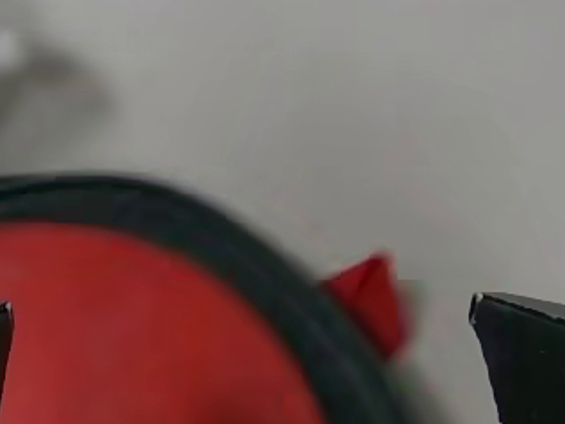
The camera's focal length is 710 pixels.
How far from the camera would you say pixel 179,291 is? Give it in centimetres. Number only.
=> 14.7
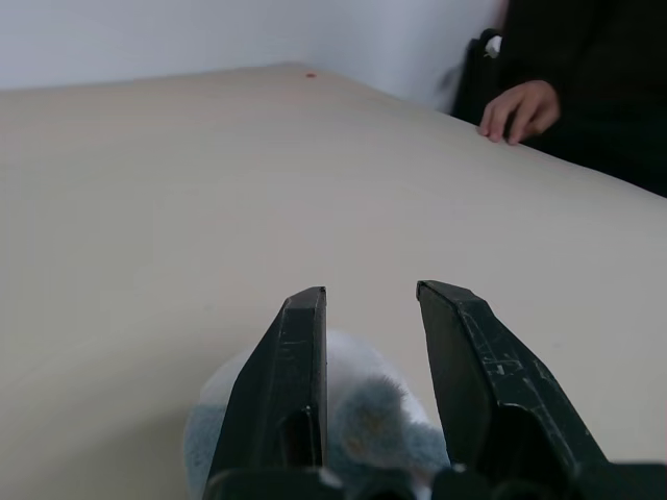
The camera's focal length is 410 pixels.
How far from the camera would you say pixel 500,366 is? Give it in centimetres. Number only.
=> 6.6
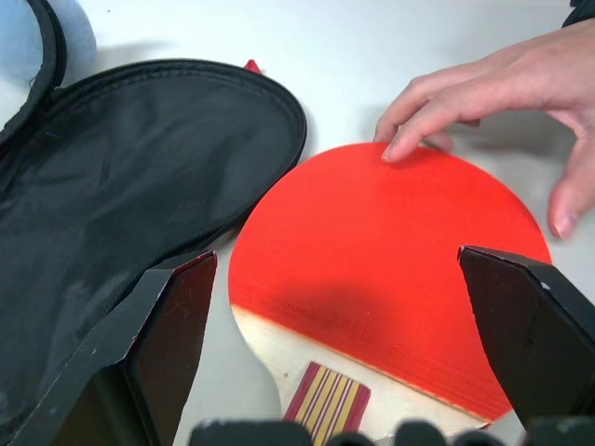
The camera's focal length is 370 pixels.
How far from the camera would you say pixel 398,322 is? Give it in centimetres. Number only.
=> 17.2
